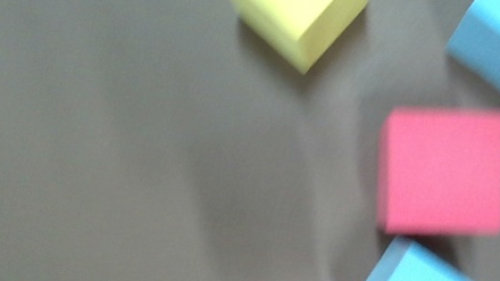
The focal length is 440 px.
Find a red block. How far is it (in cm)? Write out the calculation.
Location: (440, 155)
Opposite edges: (440, 233), (443, 109)
Size in the image = √((443 − 440)² + (233 − 109)²) = 124 px
Actual size ≈ 6.4 cm
Depth = focal length × actual size / size in the image = 440 × 6.4 / 124 = 22.7 cm
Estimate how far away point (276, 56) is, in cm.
29.3
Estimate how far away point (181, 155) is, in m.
0.297
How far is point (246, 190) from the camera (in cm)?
29.5
